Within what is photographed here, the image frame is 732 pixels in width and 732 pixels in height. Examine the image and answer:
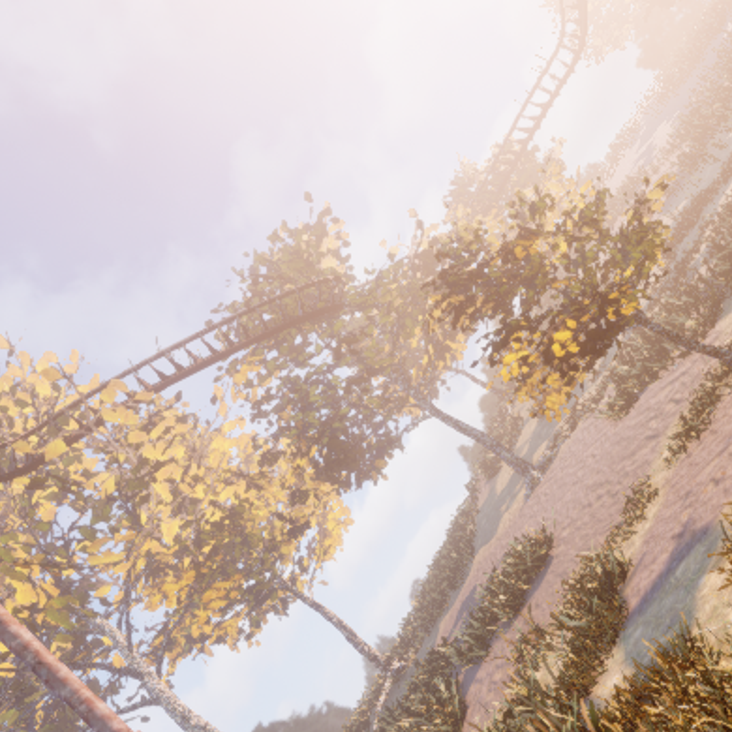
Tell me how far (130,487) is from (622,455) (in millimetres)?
22663

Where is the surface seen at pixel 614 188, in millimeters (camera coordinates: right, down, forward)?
(21539, -15023, 54148)

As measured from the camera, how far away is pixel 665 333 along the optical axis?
45.5 ft

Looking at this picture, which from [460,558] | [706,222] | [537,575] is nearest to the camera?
[537,575]

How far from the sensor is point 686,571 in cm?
918

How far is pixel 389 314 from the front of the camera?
29.8 metres

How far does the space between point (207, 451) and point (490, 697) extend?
26.8 m

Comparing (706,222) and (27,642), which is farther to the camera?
(706,222)

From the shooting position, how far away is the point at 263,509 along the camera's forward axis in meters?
35.7

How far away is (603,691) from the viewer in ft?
30.6

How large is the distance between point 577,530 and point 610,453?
3.01 metres

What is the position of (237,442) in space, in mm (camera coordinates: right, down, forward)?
(-8429, 5146, 38867)

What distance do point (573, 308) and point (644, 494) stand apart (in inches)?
252

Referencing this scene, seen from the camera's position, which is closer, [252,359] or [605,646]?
[605,646]

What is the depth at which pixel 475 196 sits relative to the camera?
47.8m

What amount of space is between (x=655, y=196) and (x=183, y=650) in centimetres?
3710

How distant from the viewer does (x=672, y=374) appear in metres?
18.6

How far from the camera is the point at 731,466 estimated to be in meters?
10.4

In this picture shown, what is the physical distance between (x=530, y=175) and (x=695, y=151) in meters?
13.6

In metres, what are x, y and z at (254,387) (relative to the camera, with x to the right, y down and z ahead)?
(-6.54, 1.44, 35.06)

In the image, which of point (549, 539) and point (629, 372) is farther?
point (629, 372)

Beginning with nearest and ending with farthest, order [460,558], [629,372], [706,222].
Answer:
[629,372]
[706,222]
[460,558]

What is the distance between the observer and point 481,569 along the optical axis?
3029cm
